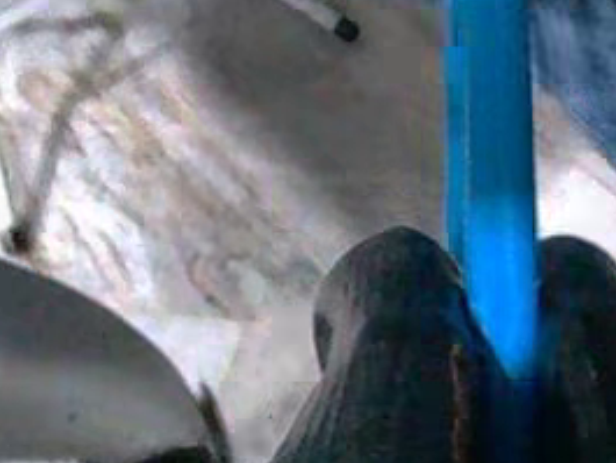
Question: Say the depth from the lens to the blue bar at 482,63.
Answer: Around 8.7 centimetres.

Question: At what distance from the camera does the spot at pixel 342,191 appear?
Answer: I'd estimate 104.6 centimetres.

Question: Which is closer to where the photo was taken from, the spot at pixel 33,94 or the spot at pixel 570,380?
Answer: The closer one is the spot at pixel 570,380.

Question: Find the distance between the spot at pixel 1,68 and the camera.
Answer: It's 128.2 centimetres away.

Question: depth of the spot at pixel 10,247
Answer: The spot at pixel 10,247 sits about 109.0 centimetres away.

